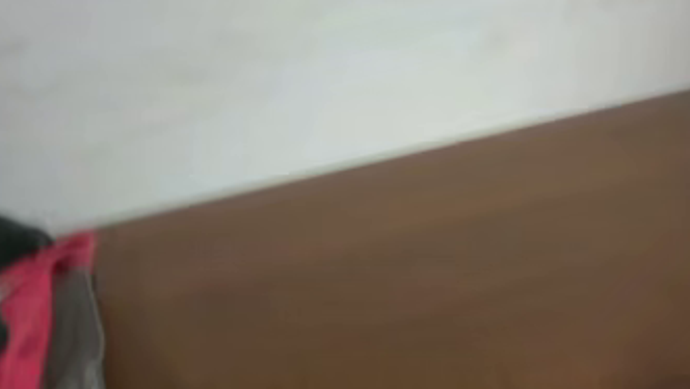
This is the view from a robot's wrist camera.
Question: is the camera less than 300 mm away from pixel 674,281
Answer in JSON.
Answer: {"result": false}

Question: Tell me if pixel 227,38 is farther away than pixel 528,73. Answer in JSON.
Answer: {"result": false}

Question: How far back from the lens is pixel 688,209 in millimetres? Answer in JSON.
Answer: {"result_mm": 547}

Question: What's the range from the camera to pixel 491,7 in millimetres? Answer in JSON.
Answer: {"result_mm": 671}

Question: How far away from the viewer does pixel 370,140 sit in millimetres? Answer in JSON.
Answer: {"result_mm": 678}

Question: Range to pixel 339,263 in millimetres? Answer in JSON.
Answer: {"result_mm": 518}

